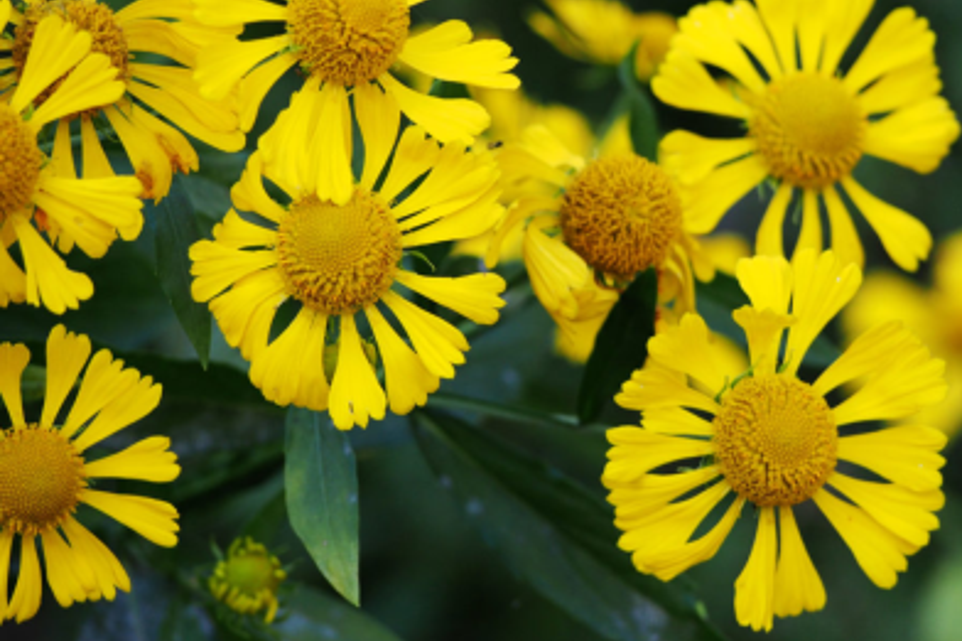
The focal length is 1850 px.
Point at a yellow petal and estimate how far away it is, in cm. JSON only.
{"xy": [759, 578], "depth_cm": 25.3}
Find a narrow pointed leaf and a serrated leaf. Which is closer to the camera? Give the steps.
Narrow pointed leaf: at (322, 497), depth: about 24.3 cm
Serrated leaf: at (565, 543), depth: about 27.8 cm
Comparison: 24.3 < 27.8
Answer: narrow pointed leaf
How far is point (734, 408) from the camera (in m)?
0.26
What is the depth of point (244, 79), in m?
0.24
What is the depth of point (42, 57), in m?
0.23
